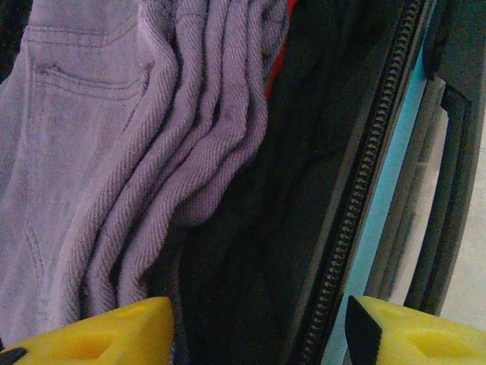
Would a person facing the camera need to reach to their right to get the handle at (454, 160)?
no
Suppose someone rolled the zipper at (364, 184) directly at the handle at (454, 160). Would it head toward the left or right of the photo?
right
